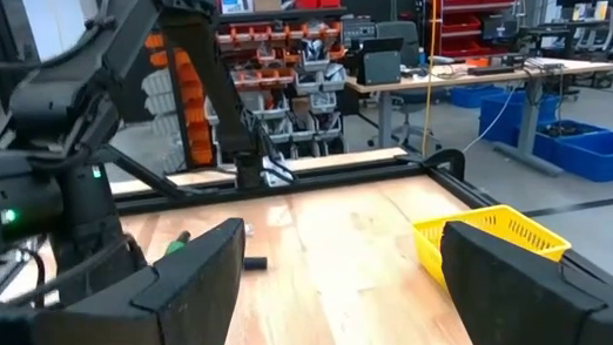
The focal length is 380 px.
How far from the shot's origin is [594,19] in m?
4.645

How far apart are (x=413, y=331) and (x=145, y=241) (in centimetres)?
43.4

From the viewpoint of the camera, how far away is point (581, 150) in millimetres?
2674

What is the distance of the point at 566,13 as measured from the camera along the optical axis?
16.012ft

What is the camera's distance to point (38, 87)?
30.2 cm

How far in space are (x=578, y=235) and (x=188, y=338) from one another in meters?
2.492

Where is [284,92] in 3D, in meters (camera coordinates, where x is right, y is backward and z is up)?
(-0.136, -2.341, 0.500)

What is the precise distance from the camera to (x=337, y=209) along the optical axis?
676 millimetres

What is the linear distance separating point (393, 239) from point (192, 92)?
2.241 m

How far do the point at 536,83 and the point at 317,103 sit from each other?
1.665 metres

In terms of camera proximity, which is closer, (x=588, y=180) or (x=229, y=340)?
(x=229, y=340)

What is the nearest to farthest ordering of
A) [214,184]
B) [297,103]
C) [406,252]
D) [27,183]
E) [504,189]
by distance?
1. [27,183]
2. [406,252]
3. [214,184]
4. [297,103]
5. [504,189]

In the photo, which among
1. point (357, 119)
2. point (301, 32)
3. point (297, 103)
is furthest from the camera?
point (357, 119)

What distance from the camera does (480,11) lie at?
452.1cm

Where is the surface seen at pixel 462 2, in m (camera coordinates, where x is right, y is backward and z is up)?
(1.854, -4.468, 2.024)

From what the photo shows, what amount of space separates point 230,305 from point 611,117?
4584 mm

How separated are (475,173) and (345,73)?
129.6 centimetres

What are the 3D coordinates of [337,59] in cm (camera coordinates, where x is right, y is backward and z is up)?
(19.3, -234.7, 70.6)

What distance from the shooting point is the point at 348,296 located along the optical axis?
0.465 meters

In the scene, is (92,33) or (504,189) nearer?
(92,33)

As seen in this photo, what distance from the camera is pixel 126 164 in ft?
2.176

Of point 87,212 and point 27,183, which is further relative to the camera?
point 87,212

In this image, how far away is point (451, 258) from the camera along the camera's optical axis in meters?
0.097
